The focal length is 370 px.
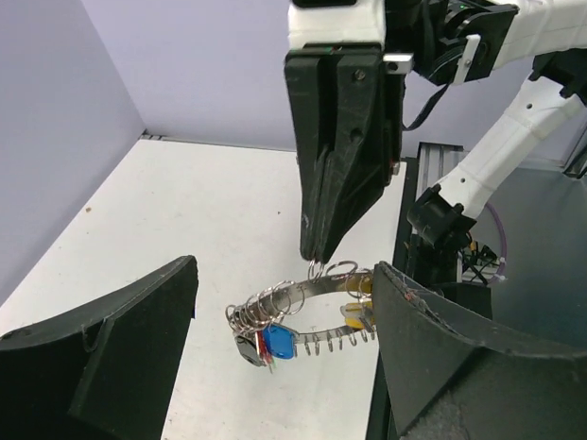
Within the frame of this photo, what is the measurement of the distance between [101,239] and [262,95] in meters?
0.475

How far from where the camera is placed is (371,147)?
0.762 feet

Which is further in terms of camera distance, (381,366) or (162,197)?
(162,197)

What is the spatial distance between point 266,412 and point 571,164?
0.734 metres

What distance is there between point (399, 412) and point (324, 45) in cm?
20.5

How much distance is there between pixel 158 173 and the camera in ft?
2.958

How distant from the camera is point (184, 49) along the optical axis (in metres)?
0.829

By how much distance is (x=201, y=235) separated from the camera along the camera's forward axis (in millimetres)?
754

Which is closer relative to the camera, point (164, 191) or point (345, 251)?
point (345, 251)

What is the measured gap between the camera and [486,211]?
70.4cm

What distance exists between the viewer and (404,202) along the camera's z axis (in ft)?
2.447

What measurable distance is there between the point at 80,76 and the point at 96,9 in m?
0.148

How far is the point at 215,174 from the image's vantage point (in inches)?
34.34

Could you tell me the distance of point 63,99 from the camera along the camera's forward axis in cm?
79.2

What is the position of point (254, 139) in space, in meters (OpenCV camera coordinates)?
(-0.101, -0.209, 0.968)

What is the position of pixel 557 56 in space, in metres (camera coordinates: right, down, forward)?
(0.302, -0.188, 0.422)

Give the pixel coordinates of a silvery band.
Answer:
(299, 296)

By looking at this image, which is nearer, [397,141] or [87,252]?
[397,141]
